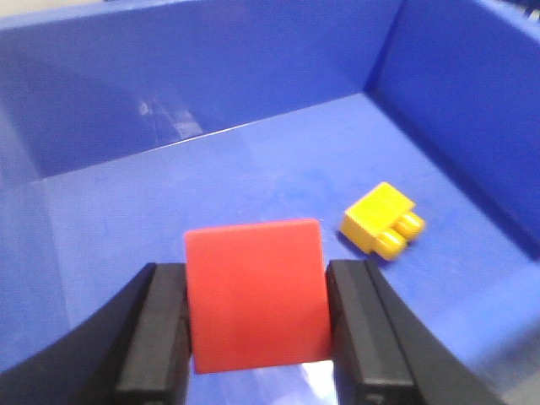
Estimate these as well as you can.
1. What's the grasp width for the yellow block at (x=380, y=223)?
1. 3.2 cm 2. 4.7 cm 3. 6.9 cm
3. 6.9 cm
